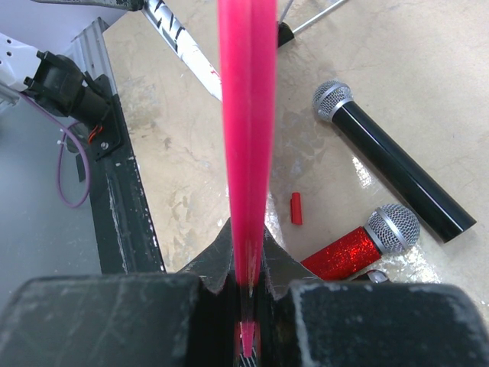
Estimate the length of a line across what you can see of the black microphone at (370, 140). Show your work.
Real span ≈ 22.1 cm
Edge pixels: (319, 86), (459, 233)
Span in the image = sqrt((459 - 319)^2 + (233 - 86)^2) = 203 px
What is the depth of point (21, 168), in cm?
66.8
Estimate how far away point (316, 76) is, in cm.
43.1
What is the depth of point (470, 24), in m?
0.365
